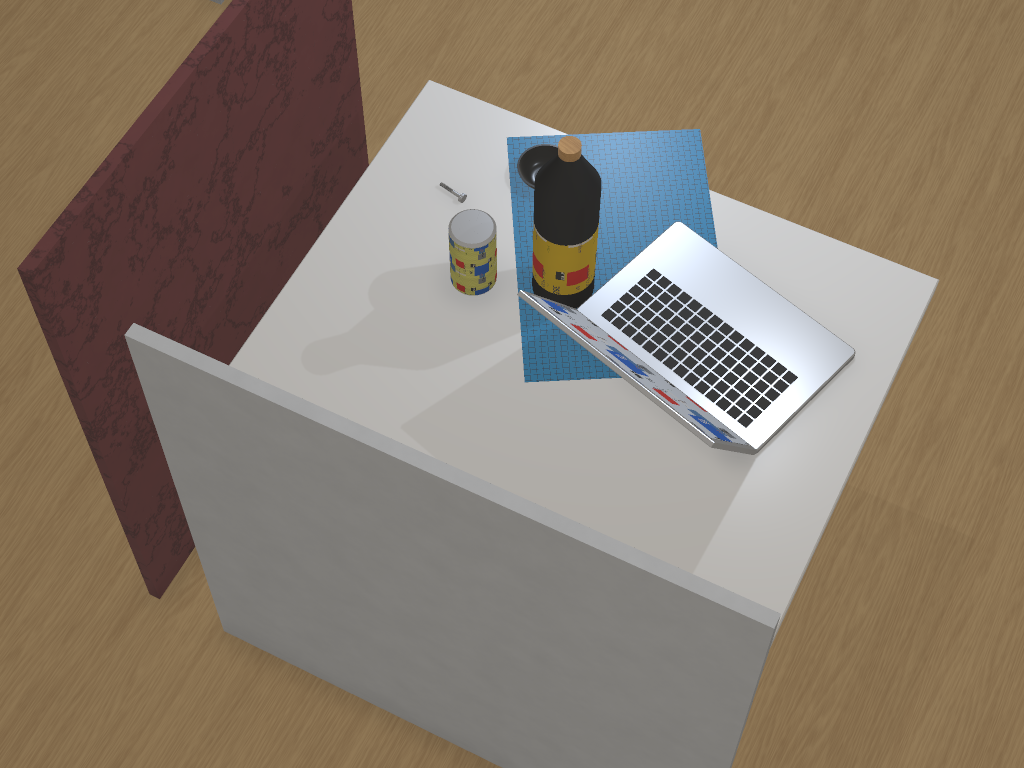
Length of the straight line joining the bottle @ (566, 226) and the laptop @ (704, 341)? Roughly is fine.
28 centimetres
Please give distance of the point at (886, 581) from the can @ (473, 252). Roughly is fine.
100 centimetres
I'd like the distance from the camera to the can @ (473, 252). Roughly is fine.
239 centimetres
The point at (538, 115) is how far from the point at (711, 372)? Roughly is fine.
118 centimetres
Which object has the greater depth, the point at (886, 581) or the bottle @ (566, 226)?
the point at (886, 581)
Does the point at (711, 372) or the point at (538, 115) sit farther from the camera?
the point at (538, 115)
